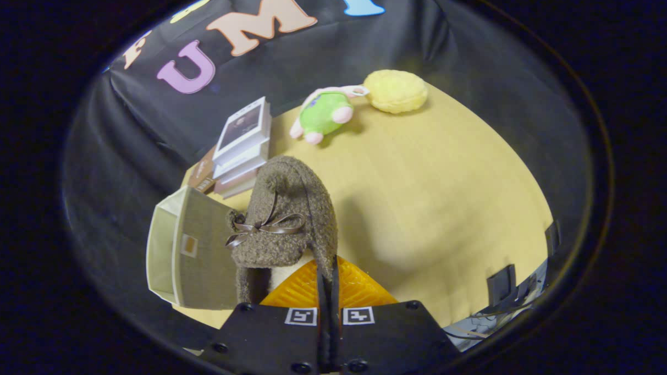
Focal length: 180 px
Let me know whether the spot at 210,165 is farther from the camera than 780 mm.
no
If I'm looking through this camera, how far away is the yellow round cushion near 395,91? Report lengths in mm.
357 mm
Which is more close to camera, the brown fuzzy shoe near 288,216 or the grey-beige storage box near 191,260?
the brown fuzzy shoe
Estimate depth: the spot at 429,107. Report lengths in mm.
404 mm
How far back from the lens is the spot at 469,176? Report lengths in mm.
285 mm
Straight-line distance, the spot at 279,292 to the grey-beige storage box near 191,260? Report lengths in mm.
249 mm
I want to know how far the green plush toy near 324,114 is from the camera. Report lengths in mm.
383 mm
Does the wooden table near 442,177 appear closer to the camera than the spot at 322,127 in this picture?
yes
